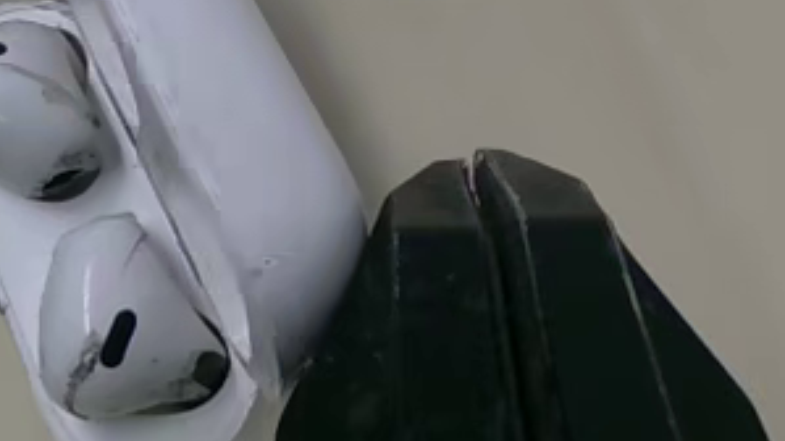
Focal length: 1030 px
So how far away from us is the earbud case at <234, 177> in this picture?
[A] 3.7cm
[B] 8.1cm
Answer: B
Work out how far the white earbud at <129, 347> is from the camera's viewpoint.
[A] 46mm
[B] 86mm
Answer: B
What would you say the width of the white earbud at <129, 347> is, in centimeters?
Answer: 1.4cm
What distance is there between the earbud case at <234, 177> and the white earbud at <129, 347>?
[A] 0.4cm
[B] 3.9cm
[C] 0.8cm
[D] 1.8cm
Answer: D
